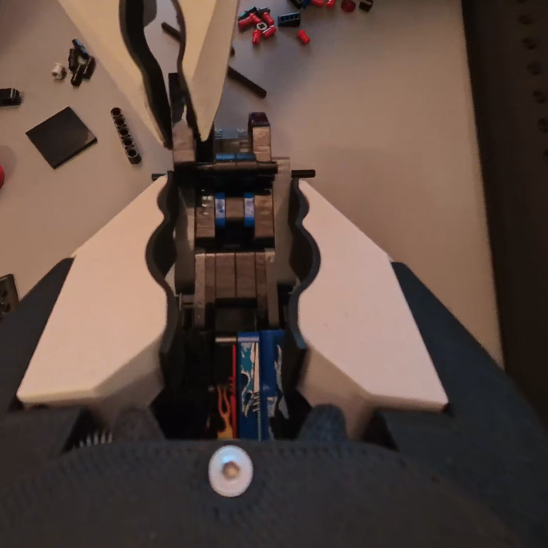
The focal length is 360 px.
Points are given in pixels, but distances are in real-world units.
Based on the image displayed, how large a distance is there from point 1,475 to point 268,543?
3.9 centimetres

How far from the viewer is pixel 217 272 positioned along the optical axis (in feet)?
0.469

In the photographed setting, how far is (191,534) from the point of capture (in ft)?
0.158

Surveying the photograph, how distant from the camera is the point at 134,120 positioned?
0.214m

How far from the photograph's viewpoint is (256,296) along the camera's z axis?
0.473 ft

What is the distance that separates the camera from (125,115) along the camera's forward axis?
21.2cm

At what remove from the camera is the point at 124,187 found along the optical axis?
8.02 inches

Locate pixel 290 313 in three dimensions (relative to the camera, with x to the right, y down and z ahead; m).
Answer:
(0.002, 0.007, 0.080)

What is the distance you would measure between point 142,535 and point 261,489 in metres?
0.015

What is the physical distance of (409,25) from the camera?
0.257 meters

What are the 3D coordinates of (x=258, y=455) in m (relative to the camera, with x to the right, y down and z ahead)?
(-0.003, 0.025, 0.055)

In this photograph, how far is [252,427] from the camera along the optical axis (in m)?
0.129

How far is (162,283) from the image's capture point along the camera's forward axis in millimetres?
93

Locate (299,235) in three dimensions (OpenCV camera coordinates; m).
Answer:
(0.006, -0.012, 0.103)
